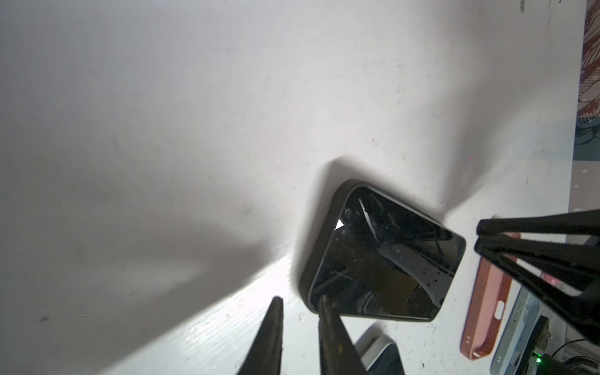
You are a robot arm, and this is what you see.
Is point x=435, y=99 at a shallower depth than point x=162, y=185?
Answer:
no
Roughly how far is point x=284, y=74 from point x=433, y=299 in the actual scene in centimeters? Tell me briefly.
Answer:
approx 19.5 centimetres
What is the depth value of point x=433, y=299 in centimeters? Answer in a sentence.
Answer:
I'd estimate 17.8 centimetres.
